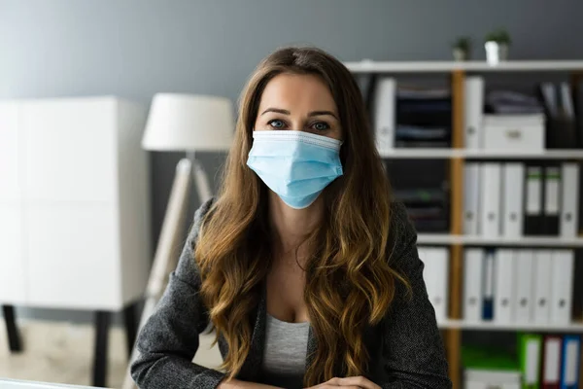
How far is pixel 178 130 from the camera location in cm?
252

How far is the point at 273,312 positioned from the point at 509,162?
167 centimetres

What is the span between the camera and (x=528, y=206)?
249 centimetres

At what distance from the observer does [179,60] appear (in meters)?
3.05

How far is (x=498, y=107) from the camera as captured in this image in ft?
8.12

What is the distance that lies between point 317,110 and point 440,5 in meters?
1.90

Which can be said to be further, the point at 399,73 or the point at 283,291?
the point at 399,73

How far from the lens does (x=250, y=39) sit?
9.80ft

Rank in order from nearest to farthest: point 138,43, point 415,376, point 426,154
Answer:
point 415,376 < point 426,154 < point 138,43

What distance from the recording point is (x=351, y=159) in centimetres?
126

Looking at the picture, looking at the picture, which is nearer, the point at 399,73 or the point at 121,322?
the point at 399,73

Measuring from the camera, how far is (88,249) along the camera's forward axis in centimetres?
272

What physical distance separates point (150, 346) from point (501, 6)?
235 centimetres

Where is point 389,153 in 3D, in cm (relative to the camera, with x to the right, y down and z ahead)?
(41, -18, 249)

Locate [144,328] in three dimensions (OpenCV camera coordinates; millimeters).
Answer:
(-326, 296, 1303)

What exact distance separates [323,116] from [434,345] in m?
0.52

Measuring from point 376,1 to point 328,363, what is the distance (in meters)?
2.13

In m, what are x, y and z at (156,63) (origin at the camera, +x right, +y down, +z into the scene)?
(-0.70, -0.68, 3.07)

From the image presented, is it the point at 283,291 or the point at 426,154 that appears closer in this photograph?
the point at 283,291

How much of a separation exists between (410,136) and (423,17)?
0.71m

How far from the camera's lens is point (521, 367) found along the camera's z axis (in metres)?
2.56

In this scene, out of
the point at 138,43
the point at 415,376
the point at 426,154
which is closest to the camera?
the point at 415,376

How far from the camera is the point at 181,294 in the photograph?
4.26ft
